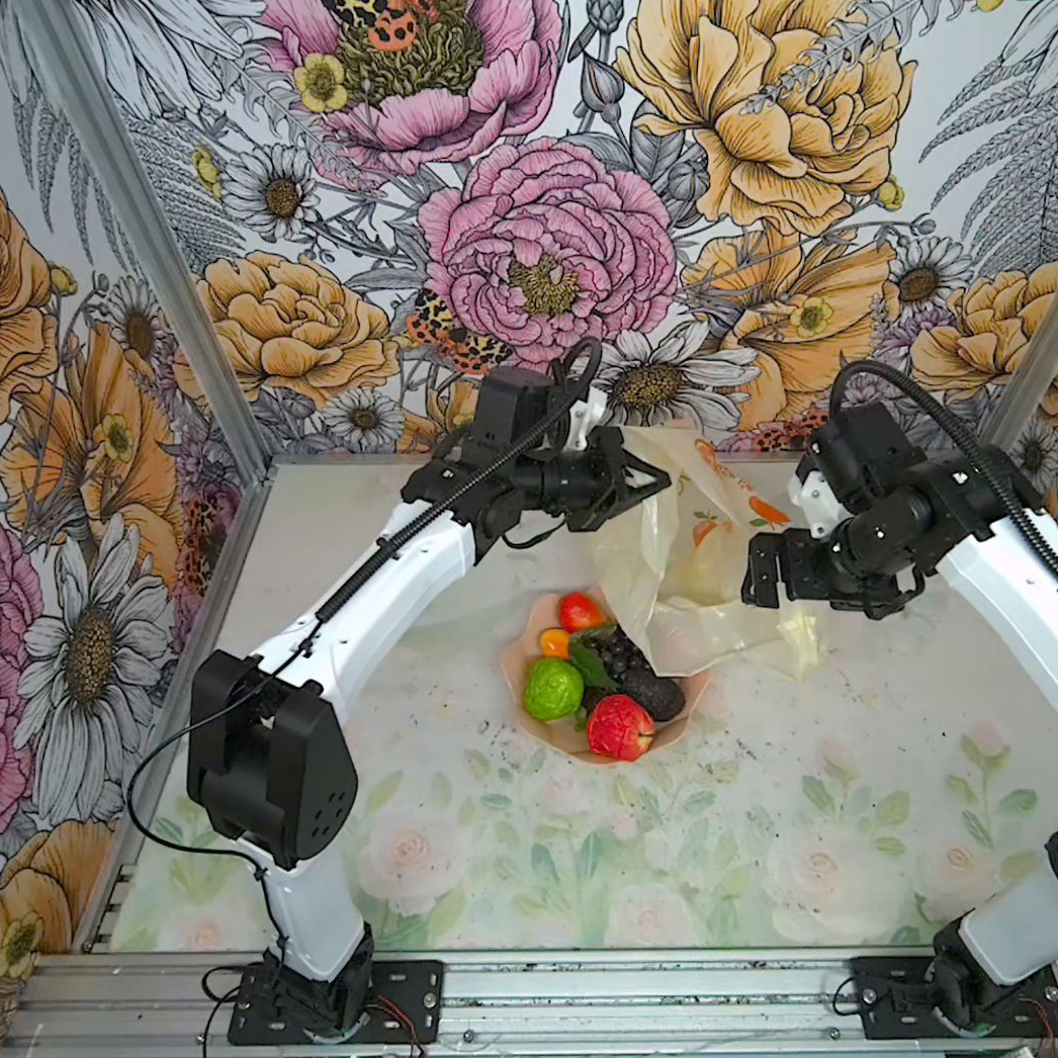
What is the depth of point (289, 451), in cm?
128.3
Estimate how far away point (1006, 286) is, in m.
1.060
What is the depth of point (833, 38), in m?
0.836
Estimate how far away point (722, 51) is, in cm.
84.4
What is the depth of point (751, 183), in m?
0.952
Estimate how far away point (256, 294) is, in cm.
106.2
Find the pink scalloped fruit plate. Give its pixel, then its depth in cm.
(523, 646), 96.7 cm
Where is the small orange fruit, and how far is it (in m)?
(554, 644), 0.947 m
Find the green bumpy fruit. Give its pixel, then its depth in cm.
(554, 689), 87.9 cm
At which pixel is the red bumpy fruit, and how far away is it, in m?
(618, 728), 0.835 m
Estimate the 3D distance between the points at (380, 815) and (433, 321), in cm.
66.0
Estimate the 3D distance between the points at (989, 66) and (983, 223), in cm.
19.2
